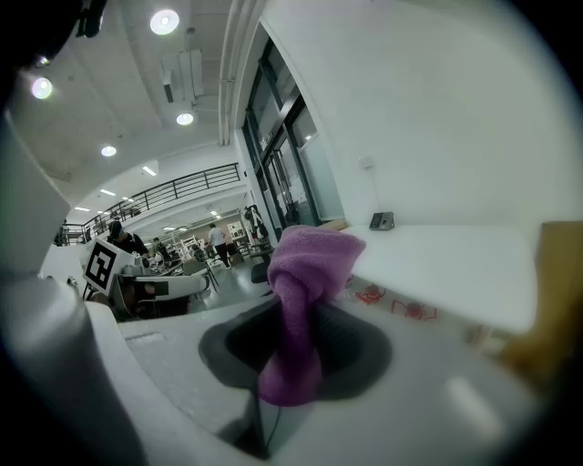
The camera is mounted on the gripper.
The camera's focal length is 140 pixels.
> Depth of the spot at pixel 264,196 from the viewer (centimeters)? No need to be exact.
461 centimeters
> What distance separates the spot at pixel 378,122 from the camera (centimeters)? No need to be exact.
73 centimeters
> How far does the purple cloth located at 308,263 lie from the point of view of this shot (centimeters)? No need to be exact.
10 centimeters
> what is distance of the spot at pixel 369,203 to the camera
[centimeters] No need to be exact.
106 centimeters
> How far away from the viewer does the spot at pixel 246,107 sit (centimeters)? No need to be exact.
340 centimeters
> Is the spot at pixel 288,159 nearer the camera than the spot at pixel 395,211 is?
No
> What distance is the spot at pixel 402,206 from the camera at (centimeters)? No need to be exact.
82 centimeters
